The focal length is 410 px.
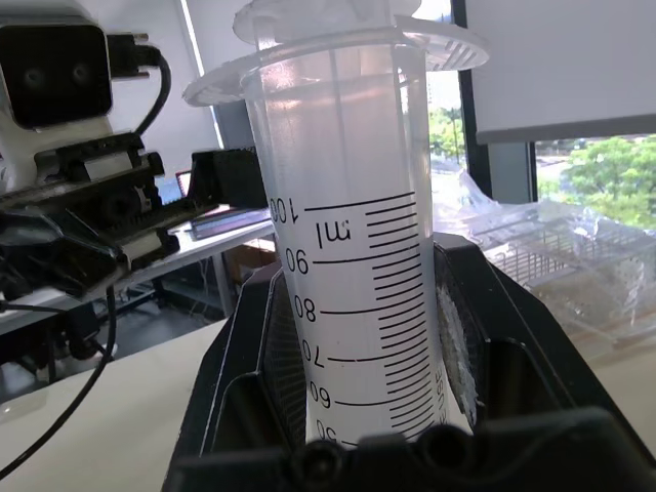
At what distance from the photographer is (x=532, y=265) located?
0.38m

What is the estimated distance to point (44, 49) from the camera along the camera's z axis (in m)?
0.13

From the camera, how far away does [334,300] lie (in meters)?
0.08

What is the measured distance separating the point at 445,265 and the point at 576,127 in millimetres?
679

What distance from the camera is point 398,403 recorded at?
0.09m

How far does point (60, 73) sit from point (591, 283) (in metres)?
0.39

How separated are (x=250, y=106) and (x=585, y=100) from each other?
2.238 ft

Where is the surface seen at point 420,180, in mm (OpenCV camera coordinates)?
(19, -13, 79)

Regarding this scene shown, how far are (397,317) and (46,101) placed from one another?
136 millimetres

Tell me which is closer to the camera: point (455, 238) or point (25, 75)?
point (455, 238)

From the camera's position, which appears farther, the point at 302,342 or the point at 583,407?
the point at 302,342

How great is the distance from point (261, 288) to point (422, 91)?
1.99 inches

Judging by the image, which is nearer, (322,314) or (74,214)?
(322,314)

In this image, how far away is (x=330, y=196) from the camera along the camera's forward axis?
0.07 m

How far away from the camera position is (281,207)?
8.0cm

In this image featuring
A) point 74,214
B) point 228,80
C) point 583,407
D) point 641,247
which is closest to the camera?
point 583,407

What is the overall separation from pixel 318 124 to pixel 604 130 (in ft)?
2.19

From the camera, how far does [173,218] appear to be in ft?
0.52

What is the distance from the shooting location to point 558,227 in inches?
16.96

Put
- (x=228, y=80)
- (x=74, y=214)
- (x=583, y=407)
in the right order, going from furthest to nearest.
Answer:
1. (x=74, y=214)
2. (x=228, y=80)
3. (x=583, y=407)

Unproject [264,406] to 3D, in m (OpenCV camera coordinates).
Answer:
(-0.009, 0.025, 0.063)

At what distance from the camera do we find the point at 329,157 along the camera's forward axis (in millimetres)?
73

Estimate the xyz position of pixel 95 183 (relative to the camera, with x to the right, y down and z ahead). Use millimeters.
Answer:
(-75, -20, 132)
